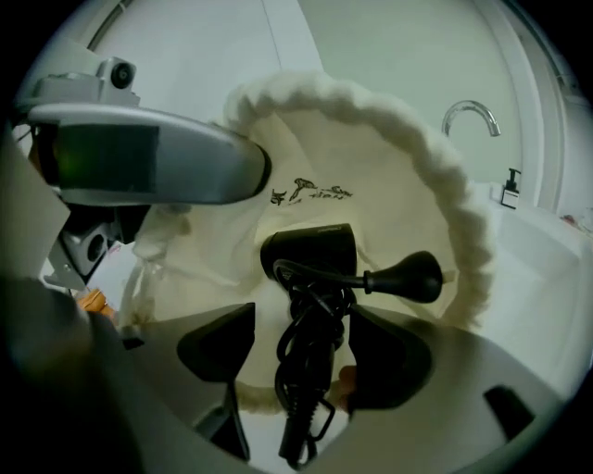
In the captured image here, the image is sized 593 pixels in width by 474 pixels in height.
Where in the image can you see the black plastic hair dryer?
(310, 249)

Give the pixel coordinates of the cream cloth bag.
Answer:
[380, 186]

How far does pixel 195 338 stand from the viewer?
0.05 m

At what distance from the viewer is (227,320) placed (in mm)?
76

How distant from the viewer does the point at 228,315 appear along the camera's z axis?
0.08m
